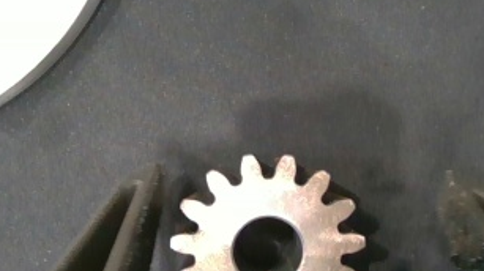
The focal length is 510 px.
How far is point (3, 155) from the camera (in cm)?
13.3
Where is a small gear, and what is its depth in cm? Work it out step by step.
Location: (292, 254)
Endpoints: (170, 247), (345, 253)
Size in the image = sqrt((345 - 170)^2 + (253 - 247)^2) = 175 px
True size ≈ 3.9 cm
Distance = focal length * true size / size in the image = 510 * 3.9 / 175 = 11.4 cm
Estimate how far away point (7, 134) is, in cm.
13.2
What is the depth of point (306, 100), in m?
0.134
